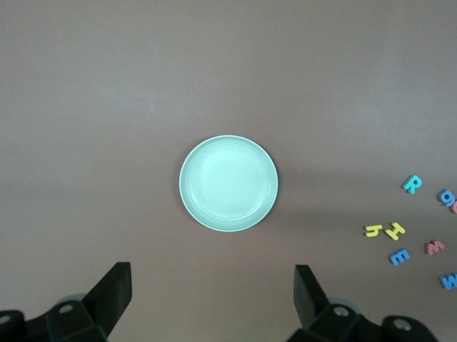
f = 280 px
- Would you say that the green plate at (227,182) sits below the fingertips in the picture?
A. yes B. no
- B. no
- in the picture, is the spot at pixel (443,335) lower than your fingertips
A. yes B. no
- A. yes
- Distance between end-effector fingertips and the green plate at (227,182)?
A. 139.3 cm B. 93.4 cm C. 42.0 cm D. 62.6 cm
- C. 42.0 cm
